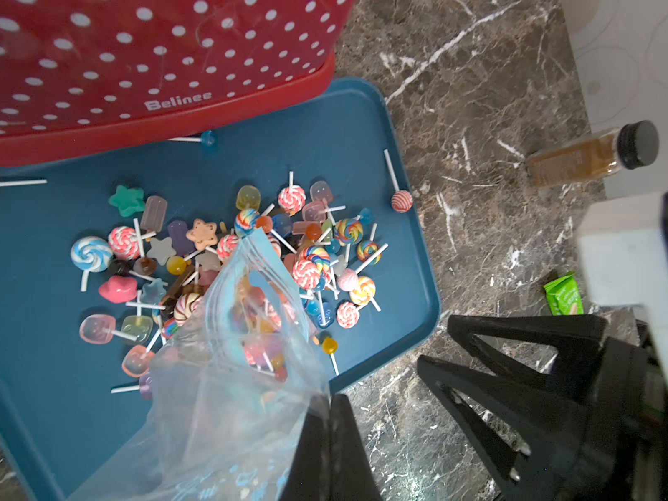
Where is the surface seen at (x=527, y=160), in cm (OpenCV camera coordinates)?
(25.3, -11.0, 37.2)

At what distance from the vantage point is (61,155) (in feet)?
0.637

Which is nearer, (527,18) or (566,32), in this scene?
(527,18)

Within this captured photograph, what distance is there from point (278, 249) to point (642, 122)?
1.214ft

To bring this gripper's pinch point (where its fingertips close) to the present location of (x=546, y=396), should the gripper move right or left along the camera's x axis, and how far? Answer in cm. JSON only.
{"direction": "right", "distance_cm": 9.5}

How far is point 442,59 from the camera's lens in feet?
1.067

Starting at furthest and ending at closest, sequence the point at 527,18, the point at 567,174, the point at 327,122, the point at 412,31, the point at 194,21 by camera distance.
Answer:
the point at 527,18
the point at 567,174
the point at 412,31
the point at 327,122
the point at 194,21

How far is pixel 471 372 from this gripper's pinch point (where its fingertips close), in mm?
91

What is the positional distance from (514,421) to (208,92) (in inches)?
9.79

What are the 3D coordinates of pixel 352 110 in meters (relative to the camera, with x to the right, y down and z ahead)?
(0.018, -0.133, 0.284)

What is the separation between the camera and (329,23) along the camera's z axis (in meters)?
0.177

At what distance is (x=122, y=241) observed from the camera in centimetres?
21.5

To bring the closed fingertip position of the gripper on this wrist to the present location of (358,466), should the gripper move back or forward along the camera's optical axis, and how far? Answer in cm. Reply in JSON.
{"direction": "back", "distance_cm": 3.0}

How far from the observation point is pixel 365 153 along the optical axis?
291mm

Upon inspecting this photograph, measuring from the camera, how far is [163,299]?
22.0cm

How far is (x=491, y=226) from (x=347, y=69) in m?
0.245

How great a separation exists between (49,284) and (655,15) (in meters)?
0.712

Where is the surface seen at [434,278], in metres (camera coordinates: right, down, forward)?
(0.111, 0.029, 0.314)

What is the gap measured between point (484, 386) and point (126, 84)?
0.244 meters

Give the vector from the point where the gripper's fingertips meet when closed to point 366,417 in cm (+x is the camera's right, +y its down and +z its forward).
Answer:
(3.7, 11.9, 21.1)

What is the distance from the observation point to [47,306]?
205 mm

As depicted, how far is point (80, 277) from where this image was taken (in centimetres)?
21.1

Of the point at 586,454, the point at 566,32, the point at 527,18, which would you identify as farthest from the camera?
the point at 566,32

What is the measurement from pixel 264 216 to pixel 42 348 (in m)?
0.189

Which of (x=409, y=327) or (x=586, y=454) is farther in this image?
(x=409, y=327)

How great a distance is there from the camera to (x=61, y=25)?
0.111 meters

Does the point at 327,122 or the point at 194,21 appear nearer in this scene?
the point at 194,21
